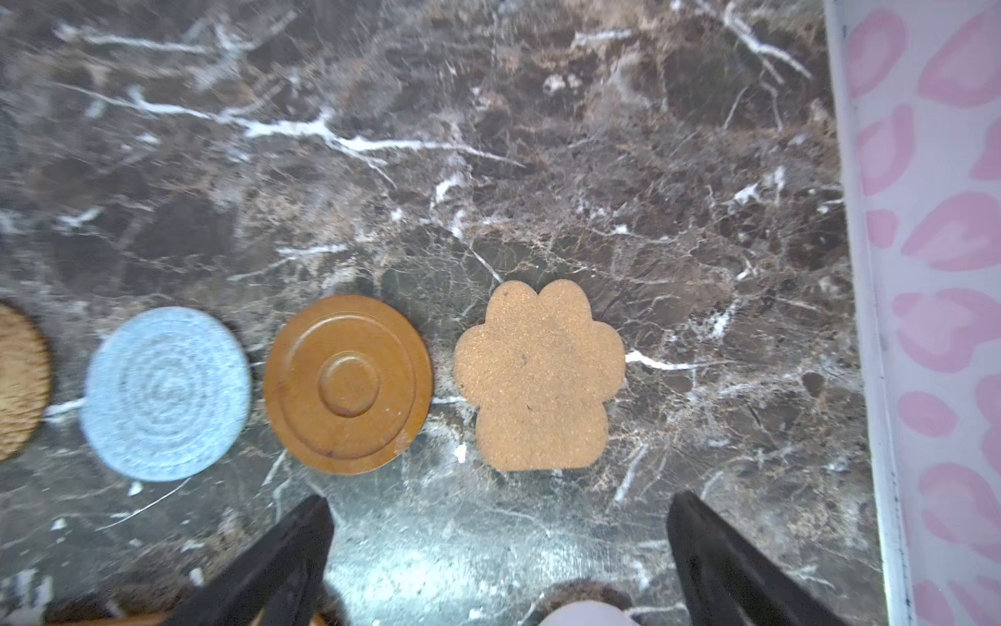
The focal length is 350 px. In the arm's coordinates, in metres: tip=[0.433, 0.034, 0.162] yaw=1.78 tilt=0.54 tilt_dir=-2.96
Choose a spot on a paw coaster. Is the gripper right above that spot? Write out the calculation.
Paw coaster: pixel (538, 373)
Going straight down, the gripper lands at: (490, 410)
Gap right in the image ≈ 0.032 m
Gap up in the image ≈ 0.023 m
Image right, in the arm's axes = (cos(yaw), sin(yaw)) = (cos(1.78), sin(1.78)) = (-0.208, 0.978)
Image up, in the arm's axes = (-sin(yaw), cos(yaw)) = (-0.978, -0.208)
Move = gap right × image right + gap up × image up = 0.032 × (-0.208, 0.978) + 0.023 × (-0.978, -0.208) = (-0.029, 0.027) m
New position = tip + move = (0.433, 0.034) + (-0.029, 0.027) = (0.404, 0.061) m
Distance to move = √((-0.029)² + 0.027²) = 0.040 m
Lined up (within 0.02 m)? 0.040 ≥ 0.02, so no
